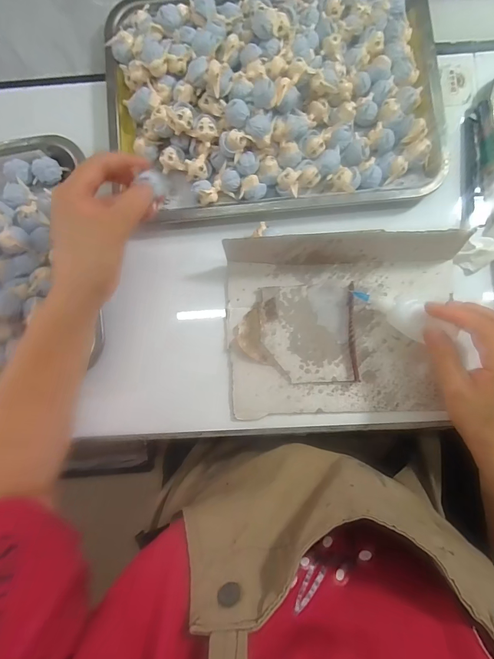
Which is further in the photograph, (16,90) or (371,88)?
(16,90)

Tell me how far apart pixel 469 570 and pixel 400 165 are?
351 mm

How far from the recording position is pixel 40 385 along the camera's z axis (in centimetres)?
28.5

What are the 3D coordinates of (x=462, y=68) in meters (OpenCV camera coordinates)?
(0.240, -0.290, 0.368)

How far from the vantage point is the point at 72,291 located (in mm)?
265

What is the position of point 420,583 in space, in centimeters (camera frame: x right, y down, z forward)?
(11.3, 16.5, 21.7)

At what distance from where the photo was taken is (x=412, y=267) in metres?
0.350

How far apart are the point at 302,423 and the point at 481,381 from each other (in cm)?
16.8

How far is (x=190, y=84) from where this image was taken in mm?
341

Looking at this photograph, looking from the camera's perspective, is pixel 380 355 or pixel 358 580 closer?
pixel 358 580

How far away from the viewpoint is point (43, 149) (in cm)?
38.7

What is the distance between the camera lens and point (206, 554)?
23.2 cm

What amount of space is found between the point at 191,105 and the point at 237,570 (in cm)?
40.1

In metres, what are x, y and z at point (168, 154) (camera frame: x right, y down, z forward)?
(-0.081, -0.181, 0.357)

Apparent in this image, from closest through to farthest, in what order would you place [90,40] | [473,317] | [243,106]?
[473,317] → [243,106] → [90,40]

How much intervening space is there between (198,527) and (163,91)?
1.352 ft

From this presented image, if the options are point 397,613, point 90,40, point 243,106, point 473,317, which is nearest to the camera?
point 397,613

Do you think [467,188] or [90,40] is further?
[90,40]

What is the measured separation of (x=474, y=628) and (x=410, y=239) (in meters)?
0.286

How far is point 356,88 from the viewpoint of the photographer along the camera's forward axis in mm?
357

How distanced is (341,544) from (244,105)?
1.283 feet

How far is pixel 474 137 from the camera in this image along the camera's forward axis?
14.11 inches

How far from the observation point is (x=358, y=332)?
350 mm
